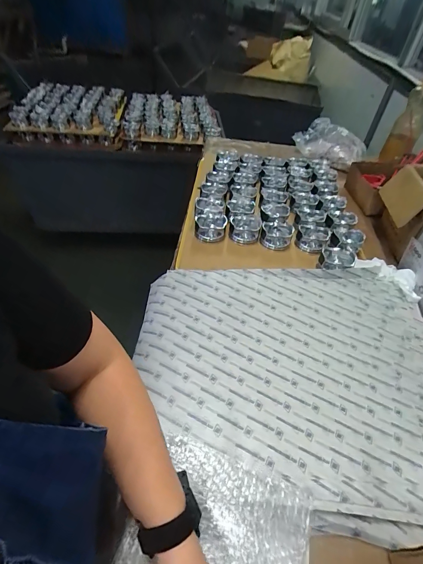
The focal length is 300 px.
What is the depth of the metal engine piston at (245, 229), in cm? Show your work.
Endpoints: (229, 228), (260, 228)
Real size ≈ 8.6 cm
Apparent size = 260 − 229 = 31 px
Depth = focal length × real size / apparent size = 300 × 8.6 / 31 = 83.2 cm
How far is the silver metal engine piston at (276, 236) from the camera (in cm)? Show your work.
Endpoints: (260, 236), (292, 236)
Real size ≈ 8.8 cm
Apparent size = 292 − 260 = 32 px
Depth = focal length × real size / apparent size = 300 × 8.8 / 32 = 82.5 cm
